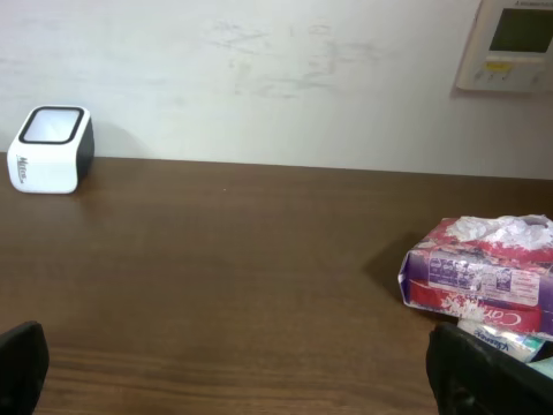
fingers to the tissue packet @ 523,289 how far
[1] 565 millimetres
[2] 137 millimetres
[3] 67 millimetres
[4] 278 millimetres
4
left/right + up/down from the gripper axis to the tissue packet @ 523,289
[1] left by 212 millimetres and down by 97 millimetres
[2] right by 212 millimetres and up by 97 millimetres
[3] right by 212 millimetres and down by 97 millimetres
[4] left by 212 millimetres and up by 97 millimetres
3
